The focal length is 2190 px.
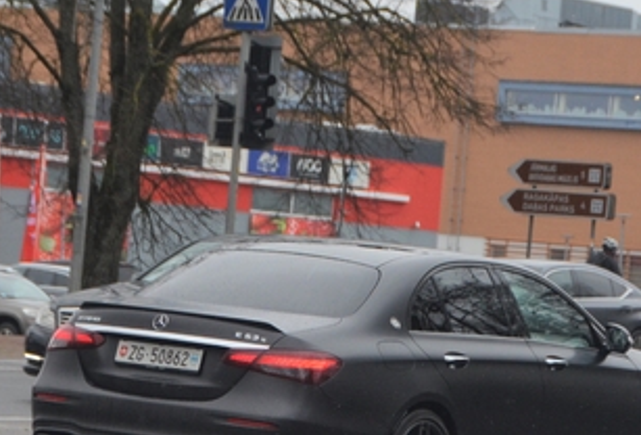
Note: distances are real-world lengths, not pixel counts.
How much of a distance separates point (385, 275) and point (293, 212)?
65.6 m

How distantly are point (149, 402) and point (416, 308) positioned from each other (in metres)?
1.46

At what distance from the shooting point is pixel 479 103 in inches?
1311

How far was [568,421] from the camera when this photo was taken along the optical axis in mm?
11688

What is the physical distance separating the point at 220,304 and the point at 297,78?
2320 centimetres

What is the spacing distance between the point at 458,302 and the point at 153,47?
22128 millimetres

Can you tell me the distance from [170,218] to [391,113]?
839cm

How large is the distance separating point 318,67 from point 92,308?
2227cm

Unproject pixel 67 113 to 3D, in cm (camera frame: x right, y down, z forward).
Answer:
(-386, -157, 3376)

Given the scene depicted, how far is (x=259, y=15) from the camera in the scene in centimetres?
2521

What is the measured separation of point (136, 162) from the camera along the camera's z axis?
33695mm

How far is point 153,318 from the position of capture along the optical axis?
1043 centimetres

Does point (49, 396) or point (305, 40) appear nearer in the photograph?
point (49, 396)

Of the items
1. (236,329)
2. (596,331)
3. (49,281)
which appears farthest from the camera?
(49,281)

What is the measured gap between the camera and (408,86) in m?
32.7

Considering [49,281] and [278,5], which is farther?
[49,281]

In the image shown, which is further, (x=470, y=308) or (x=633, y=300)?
(x=633, y=300)

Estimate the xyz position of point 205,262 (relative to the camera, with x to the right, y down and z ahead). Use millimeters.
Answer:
(-588, 230, 11265)

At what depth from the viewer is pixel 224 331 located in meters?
10.2

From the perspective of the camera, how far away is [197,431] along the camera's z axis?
1010cm

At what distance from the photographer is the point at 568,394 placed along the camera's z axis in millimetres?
11694

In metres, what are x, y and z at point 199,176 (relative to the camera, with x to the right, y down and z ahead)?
(-4.18, -1.40, 76.10)

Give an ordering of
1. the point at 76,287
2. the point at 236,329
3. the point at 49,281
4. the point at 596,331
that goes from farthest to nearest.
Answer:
the point at 49,281 > the point at 76,287 > the point at 596,331 > the point at 236,329
